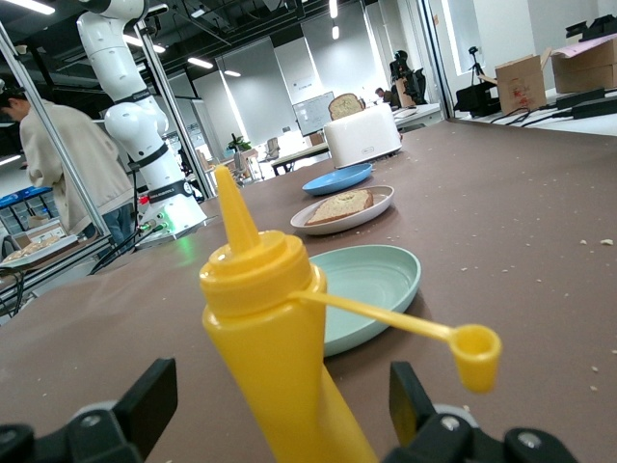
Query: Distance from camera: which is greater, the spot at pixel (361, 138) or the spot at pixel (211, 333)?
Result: the spot at pixel (361, 138)
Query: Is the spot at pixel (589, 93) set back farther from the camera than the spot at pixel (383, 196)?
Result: yes
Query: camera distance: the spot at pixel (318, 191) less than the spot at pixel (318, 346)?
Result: no
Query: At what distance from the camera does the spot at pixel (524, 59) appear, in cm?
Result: around 116.5 cm
